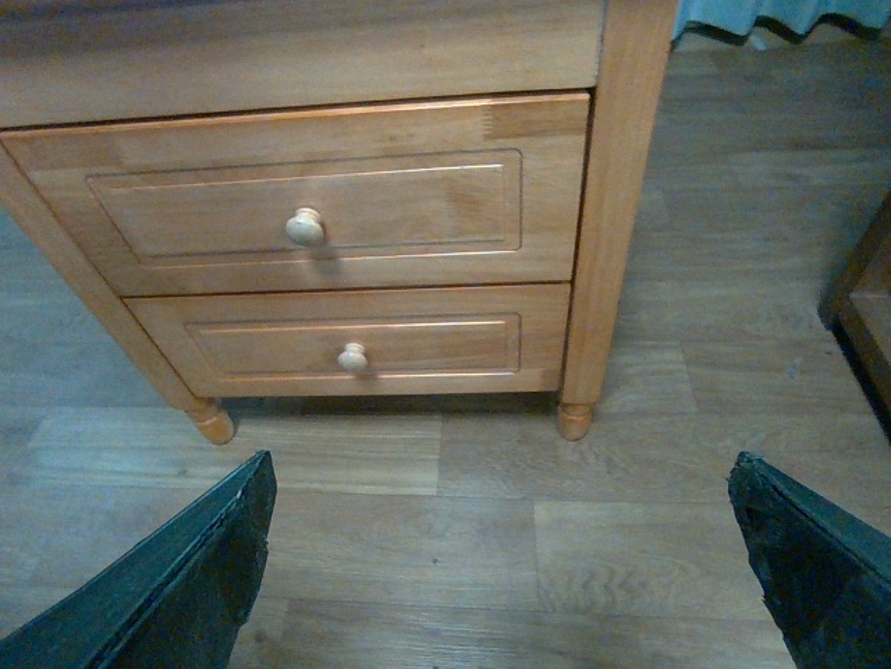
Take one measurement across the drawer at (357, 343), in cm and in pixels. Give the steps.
Actual size: about 36.5 cm
Edge pixels: (162, 350), (563, 336)
Size in the image = sqrt((563 - 162)^2 + (350 - 336)^2) = 401 px
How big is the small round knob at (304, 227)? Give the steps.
Actual size: about 2.5 cm
Edge pixels: (304, 208), (304, 245)
Size in the image = 245 - 208 = 37 px
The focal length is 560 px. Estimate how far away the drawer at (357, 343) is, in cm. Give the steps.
Depth = focal length * actual size / size in the image = 560 * 36.5 / 401 = 51.0 cm
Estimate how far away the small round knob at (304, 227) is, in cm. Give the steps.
Depth = focal length * actual size / size in the image = 560 * 2.5 / 37 = 37.8 cm
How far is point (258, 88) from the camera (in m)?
0.32
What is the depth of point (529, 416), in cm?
64.8
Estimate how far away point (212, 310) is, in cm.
46.5
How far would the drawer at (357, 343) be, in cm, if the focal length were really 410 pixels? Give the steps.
Depth = focal length * actual size / size in the image = 410 * 36.5 / 401 = 37.3 cm
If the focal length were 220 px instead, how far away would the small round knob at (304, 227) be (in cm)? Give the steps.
Depth = focal length * actual size / size in the image = 220 * 2.5 / 37 = 14.9 cm
